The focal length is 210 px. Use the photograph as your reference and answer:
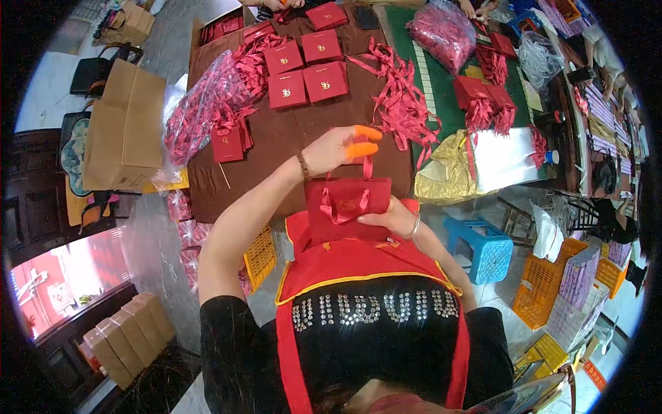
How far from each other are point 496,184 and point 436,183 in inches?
13.14

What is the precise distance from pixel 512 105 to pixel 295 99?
955 millimetres

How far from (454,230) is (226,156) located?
1.332m

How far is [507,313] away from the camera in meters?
1.415

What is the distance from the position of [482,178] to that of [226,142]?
3.590 feet

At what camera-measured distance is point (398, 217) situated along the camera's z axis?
1.140 feet

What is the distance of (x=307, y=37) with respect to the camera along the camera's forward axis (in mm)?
668

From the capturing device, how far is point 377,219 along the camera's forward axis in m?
0.353

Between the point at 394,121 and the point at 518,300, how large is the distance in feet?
6.999

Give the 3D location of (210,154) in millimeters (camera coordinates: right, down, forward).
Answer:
(-543, -249, 821)

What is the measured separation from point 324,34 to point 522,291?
244.6cm

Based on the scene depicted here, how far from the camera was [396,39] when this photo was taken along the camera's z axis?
2.187 feet

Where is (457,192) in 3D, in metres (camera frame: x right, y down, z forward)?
(0.530, -0.075, 0.781)

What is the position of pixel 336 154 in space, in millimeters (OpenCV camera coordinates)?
(8, -77, 293)

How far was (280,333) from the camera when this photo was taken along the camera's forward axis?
189mm

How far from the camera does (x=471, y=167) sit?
742 mm

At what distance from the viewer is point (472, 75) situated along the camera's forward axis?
2.176 ft

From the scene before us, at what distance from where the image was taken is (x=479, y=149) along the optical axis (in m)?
0.719
